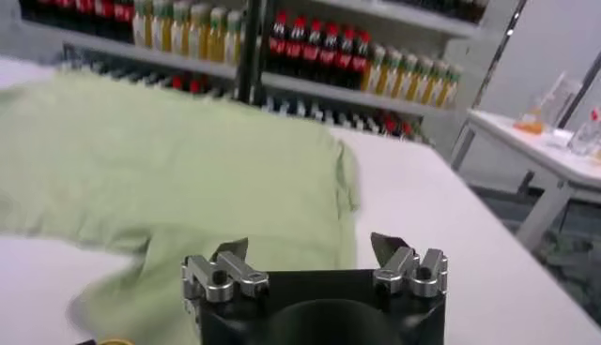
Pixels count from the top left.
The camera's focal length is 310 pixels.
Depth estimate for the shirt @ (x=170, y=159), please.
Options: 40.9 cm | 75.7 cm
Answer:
40.9 cm
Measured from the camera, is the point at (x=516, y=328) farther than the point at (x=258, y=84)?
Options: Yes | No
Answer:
No
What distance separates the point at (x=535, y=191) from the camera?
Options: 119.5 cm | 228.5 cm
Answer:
228.5 cm
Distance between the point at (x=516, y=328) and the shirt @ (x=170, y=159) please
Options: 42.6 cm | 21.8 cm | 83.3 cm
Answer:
42.6 cm
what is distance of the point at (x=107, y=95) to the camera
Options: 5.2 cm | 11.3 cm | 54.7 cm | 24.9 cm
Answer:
54.7 cm
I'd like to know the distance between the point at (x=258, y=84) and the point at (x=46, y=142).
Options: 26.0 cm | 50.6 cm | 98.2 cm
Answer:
98.2 cm
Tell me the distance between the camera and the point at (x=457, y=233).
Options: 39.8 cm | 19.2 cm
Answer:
39.8 cm
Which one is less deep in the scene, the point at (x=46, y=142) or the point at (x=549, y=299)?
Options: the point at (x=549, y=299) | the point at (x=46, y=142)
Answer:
the point at (x=549, y=299)
